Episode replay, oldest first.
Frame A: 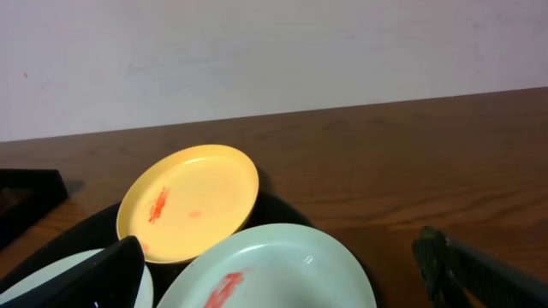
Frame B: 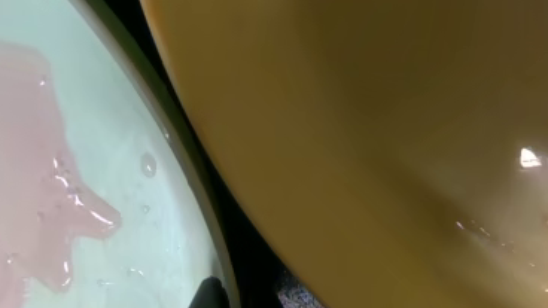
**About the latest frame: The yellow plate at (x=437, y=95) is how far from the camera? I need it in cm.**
around 7.2 centimeters

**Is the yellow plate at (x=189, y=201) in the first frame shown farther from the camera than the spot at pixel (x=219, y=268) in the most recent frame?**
yes

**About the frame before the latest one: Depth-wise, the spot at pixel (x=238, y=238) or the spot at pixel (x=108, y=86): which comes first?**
the spot at pixel (x=238, y=238)

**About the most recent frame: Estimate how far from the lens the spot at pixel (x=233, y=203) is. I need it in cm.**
around 8.7 centimeters

